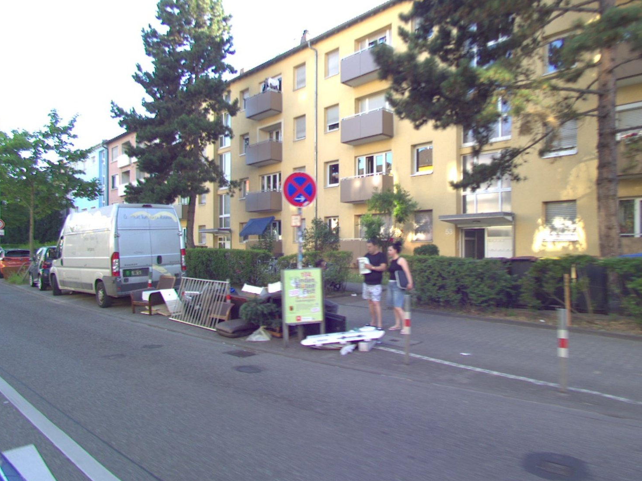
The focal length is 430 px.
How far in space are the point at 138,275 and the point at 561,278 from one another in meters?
9.92

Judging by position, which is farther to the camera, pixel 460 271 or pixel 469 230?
pixel 469 230

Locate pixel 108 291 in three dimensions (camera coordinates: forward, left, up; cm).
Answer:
(1131, 542, -126)

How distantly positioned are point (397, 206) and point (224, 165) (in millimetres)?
17022

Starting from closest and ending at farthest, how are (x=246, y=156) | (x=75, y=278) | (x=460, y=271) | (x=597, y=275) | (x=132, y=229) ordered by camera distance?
(x=597, y=275) → (x=460, y=271) → (x=132, y=229) → (x=75, y=278) → (x=246, y=156)

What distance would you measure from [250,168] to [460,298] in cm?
2042

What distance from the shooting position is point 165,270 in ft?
39.7

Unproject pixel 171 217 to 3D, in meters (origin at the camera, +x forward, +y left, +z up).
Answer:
(12.36, 4.20, 0.64)

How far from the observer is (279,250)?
2463cm

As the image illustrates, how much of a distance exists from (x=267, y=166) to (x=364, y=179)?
8455mm

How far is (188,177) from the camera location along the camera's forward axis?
70.8ft

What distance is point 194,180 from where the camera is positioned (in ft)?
71.0

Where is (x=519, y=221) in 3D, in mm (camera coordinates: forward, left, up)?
(15072, -6994, 654)

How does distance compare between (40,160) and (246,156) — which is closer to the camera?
(40,160)

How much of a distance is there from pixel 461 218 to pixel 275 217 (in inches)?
489

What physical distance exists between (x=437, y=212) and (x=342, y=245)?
4759 millimetres

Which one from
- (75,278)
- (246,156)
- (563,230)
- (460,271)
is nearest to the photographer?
(460,271)

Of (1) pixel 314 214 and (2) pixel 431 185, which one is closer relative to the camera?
(2) pixel 431 185

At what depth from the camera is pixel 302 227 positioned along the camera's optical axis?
23.8m

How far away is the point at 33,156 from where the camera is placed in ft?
64.0

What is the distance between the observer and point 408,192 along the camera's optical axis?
60.4 ft

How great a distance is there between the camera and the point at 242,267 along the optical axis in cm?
1451

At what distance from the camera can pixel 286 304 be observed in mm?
7729
